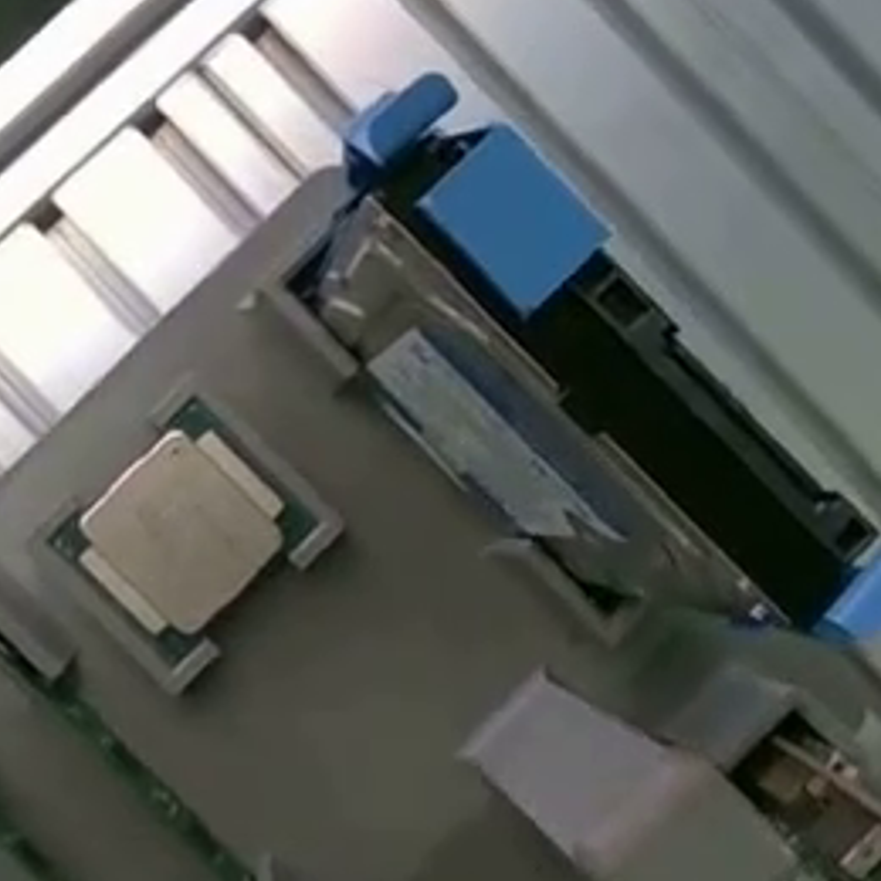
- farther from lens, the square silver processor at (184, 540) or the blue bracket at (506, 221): the square silver processor
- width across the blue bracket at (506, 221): 26 millimeters
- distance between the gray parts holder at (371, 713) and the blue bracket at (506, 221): 183 millimeters
